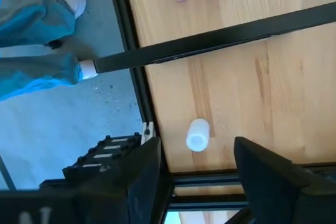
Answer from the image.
### How far are the tips of the gripper jaws from the white bottle near <198, 135>?
Options: 13 in | 7 in
7 in

